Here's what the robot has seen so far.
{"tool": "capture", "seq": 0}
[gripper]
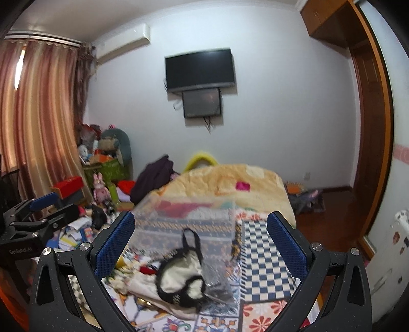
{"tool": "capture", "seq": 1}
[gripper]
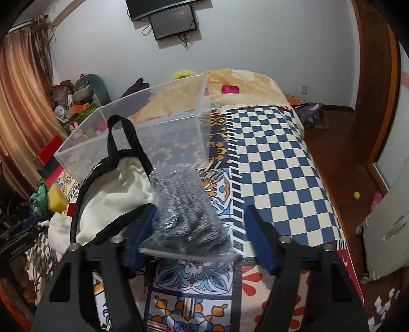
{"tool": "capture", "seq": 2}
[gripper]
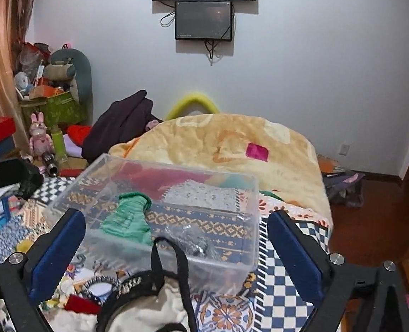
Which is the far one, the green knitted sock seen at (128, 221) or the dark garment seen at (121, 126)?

The dark garment.

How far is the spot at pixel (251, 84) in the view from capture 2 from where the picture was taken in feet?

Roughly 5 ft.

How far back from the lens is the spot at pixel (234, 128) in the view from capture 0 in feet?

It's roughly 5 ft from the lens.

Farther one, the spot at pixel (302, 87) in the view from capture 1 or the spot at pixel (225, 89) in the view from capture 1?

The spot at pixel (302, 87) in the view from capture 1 is the farther one.

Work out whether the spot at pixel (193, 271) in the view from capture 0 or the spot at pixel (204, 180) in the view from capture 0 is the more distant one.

Looks like the spot at pixel (204, 180) in the view from capture 0.

